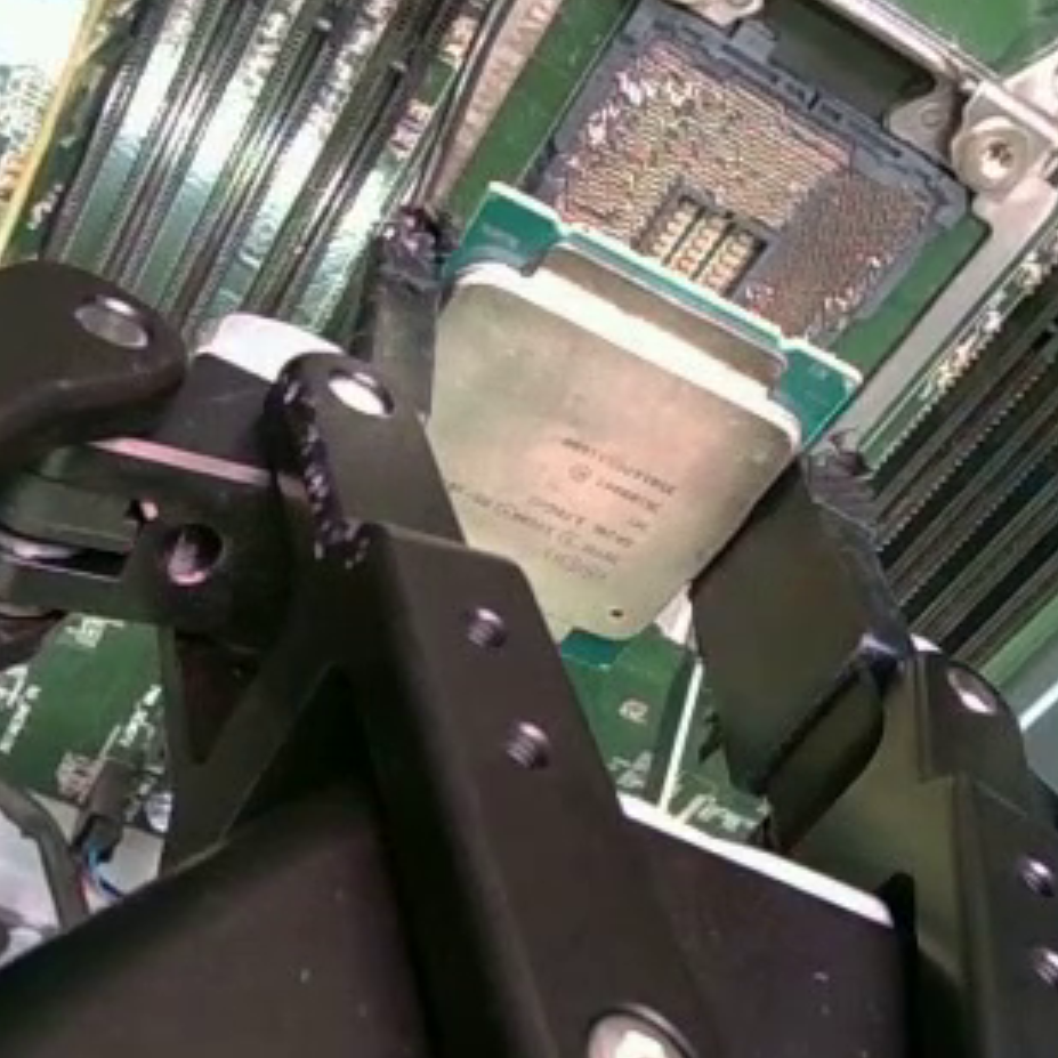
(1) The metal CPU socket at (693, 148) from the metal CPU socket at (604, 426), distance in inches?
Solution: 2 inches
